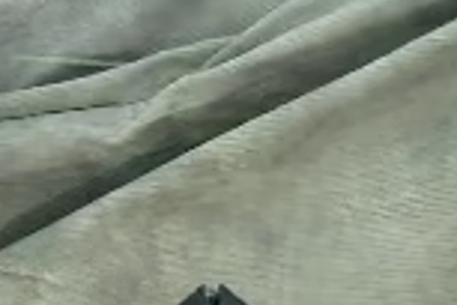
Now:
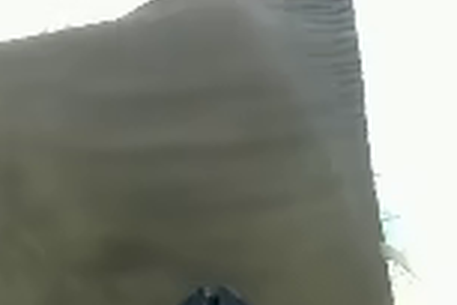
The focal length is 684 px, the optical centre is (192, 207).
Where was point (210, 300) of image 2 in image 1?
on the gripper
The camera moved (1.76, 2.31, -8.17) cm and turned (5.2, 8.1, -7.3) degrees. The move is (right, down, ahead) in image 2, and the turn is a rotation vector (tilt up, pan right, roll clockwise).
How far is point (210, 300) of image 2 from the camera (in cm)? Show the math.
Match in image 1: it moves with the camera, so can't triangulate
Depth by eye ≈ 15.4 cm
